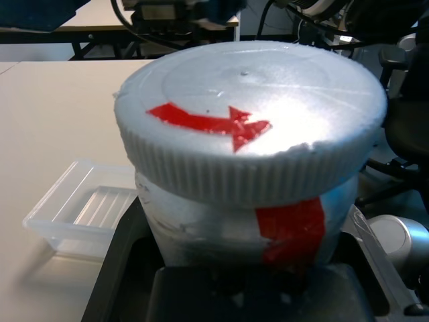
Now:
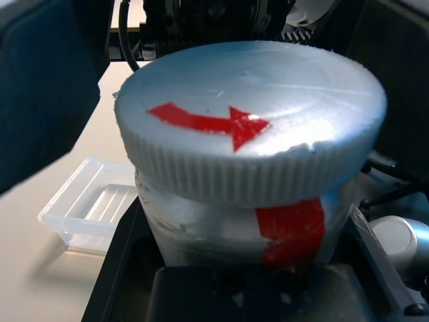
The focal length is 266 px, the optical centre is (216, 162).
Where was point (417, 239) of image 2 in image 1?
[411, 238]
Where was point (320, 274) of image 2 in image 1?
on the gripper
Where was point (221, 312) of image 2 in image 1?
on the gripper
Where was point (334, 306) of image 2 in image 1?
on the gripper
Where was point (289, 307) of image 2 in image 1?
on the gripper
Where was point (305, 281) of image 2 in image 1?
on the gripper
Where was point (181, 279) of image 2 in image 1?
on the gripper
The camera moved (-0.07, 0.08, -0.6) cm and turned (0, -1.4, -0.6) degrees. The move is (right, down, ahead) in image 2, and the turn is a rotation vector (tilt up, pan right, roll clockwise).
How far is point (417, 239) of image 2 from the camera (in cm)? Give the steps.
Match in image 1: (411, 238)
Lens distortion: small
Corrected for the turn = (411, 238) rotated by (0, 1.4, 0.6) degrees = (420, 242)
Disparity in x = 420 - 417 = 3 px, too small to triangulate
Depth by eye ≈ 30.7 cm
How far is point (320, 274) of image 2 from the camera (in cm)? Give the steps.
Match in image 1: it moves with the camera, so can't triangulate
Depth by eye ≈ 6.1 cm
